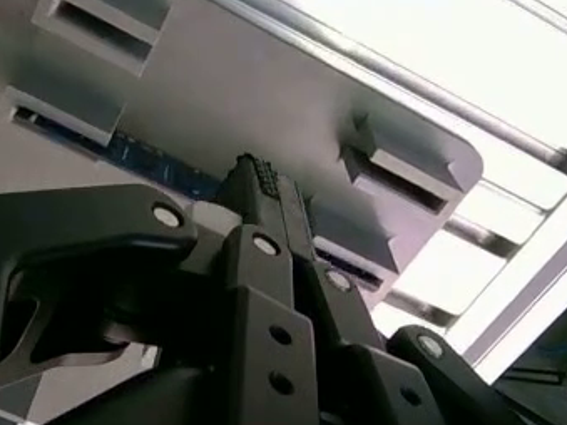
**Question:** Which lies at the greater depth: point column 32, row 313 or point column 475, row 71? Use a full sentence.
**Answer:** Of the two, point column 32, row 313 and point column 475, row 71, the farther is point column 475, row 71.

**Question:** How much distance separates the camera from point column 552, row 54 (millimeters)? Use a full sentence.
**Answer:** From the viewpoint of this photo, point column 552, row 54 is 232 mm away.

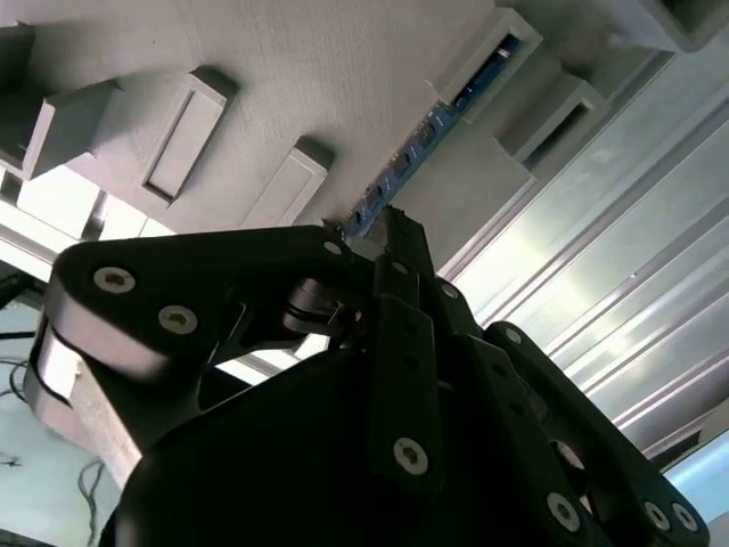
**Question:** Which lies at the greater depth: point column 144, row 124 or point column 133, row 256? Use a full sentence.
**Answer:** Of the two, point column 144, row 124 and point column 133, row 256, the farther is point column 144, row 124.

**Question:** How much distance separates the camera from point column 505, row 194 (millimeters)? Use a full sentence.
**Answer:** From the viewpoint of this photo, point column 505, row 194 is 201 mm away.

